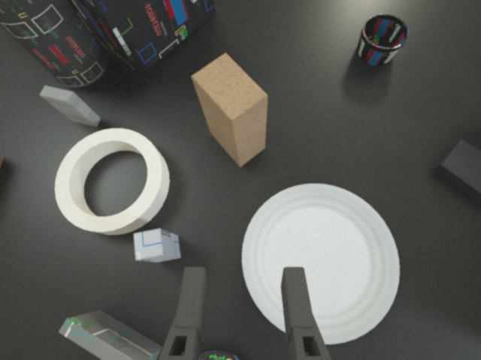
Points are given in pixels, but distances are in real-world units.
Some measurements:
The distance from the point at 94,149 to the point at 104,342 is 17 centimetres.
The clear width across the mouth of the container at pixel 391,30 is 4 centimetres.
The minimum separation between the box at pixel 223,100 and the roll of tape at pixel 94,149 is 6 centimetres.
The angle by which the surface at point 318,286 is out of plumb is 90 degrees.
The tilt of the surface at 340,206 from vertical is 66 degrees.
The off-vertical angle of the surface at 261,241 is 66 degrees.
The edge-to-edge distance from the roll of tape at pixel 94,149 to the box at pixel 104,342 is 7 centimetres.
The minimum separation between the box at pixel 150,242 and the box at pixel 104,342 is 6 centimetres.
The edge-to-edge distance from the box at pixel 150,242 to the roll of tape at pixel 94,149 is 2 centimetres.
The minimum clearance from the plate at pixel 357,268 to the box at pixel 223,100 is 5 centimetres.
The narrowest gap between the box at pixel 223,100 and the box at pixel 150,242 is 9 centimetres.
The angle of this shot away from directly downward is 18 degrees.
